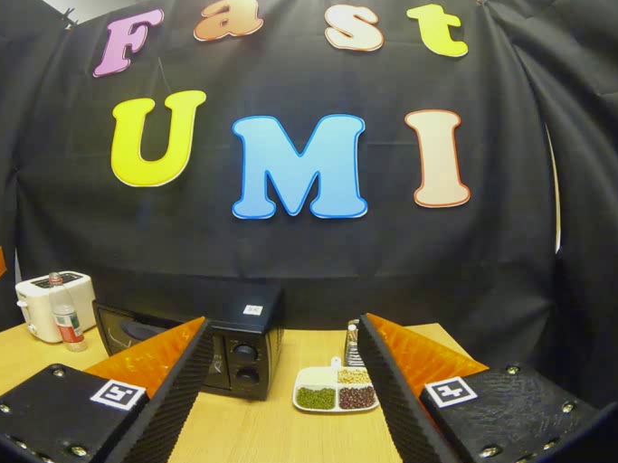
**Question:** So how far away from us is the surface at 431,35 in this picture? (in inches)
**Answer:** 25.2 inches

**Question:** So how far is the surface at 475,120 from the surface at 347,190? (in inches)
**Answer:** 17.0 inches

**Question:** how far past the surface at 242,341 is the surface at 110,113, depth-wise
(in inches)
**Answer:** 11.8 inches

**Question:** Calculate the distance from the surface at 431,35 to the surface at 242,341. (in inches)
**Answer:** 40.1 inches

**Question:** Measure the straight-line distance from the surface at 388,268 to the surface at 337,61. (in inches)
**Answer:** 25.1 inches

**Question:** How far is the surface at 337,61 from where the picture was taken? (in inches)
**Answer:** 26.0 inches

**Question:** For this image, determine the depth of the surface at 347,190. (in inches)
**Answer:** 26.9 inches

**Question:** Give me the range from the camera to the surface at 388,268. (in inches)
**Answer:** 27.7 inches

